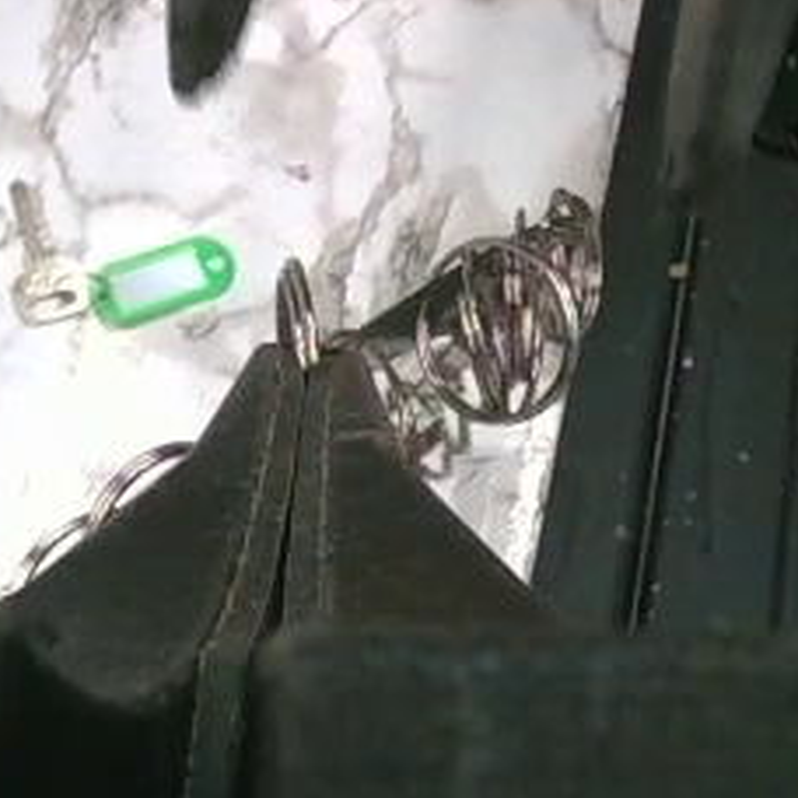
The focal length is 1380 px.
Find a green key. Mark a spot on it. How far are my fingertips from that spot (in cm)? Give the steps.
Where the fingertips would meet: at (311, 379), depth ≈ 14.9 cm
Green key: at (169, 278), depth ≈ 45.5 cm
Ahead = object depth − fingertip depth = 45.5 − 14.9 = 30.6 cm
Right of the fingertips ≈ -6.0 cm
Down from the fingertips ≈ 0.5 cm
Straight-line distance = √(ahead² + right² + down²) = √(30.6² + (-6.0)² + 0.5²) = 31.2 cm
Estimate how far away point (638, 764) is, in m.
0.032
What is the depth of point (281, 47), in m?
0.510
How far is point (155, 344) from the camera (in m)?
0.444
